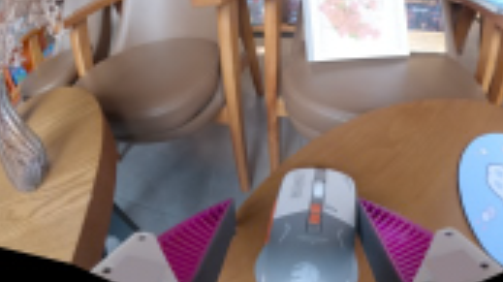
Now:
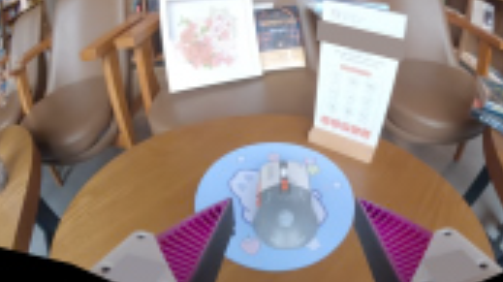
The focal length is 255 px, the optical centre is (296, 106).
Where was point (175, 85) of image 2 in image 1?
[318, 53]
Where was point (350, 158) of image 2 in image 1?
out of view
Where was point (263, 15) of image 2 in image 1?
out of view
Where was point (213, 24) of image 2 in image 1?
out of view
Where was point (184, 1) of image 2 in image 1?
out of view
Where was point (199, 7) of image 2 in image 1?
out of view
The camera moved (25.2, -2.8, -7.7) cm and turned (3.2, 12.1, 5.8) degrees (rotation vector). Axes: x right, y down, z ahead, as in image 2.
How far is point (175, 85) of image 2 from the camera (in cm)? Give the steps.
Match in image 1: (318, 53)
Lens distortion: too large to triangulate
Depth by eye ≈ 65.2 cm
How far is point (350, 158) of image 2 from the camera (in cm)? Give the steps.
Match in image 1: out of view, so can't triangulate
Depth by eye ≈ 36.9 cm
